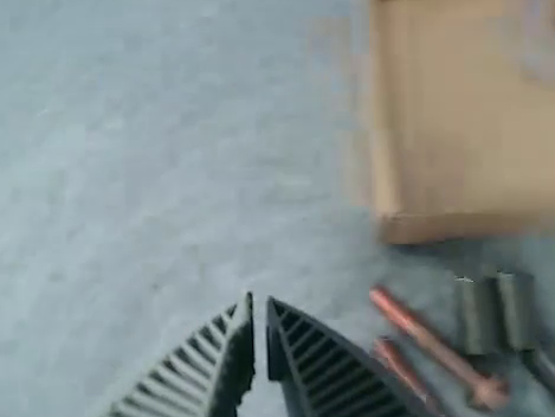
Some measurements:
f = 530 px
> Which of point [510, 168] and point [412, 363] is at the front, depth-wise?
point [412, 363]
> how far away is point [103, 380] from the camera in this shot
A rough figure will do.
approx. 249 mm
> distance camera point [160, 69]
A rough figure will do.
approx. 296 mm
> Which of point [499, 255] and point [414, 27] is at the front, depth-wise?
point [499, 255]
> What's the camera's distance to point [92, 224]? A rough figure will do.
approx. 273 mm
